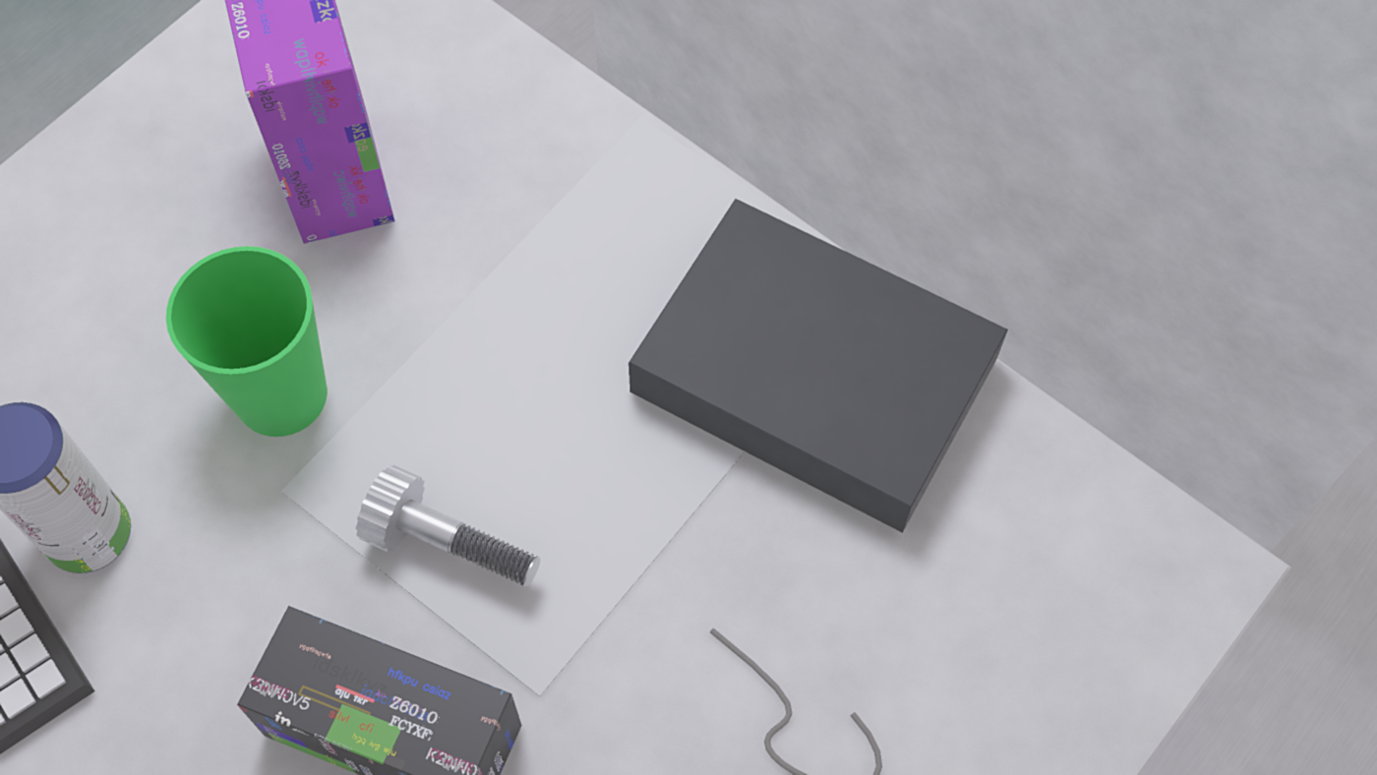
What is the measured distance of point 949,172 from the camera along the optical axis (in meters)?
1.469

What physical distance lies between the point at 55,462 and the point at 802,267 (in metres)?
0.449

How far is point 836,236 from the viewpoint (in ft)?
5.556

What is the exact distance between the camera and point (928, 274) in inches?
63.89

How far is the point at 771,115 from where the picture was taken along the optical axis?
5.272 ft

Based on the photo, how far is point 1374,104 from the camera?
107.8cm

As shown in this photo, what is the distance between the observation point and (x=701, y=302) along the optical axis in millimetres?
1036

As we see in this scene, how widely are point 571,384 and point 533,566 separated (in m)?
0.136

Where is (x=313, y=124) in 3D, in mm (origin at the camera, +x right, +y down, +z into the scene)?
(-222, -155, 995)

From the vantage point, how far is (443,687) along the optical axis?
90.5 centimetres

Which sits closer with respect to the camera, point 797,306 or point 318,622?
point 318,622

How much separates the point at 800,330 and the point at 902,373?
67 millimetres

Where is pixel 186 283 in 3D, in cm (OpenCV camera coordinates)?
(-28.8, -5.9, 96.5)

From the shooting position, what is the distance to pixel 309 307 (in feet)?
3.132

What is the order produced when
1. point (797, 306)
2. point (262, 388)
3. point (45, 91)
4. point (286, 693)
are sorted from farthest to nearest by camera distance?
point (45, 91) > point (797, 306) > point (262, 388) > point (286, 693)

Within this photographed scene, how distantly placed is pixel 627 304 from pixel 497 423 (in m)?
0.116

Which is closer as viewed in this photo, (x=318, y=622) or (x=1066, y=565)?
(x=318, y=622)
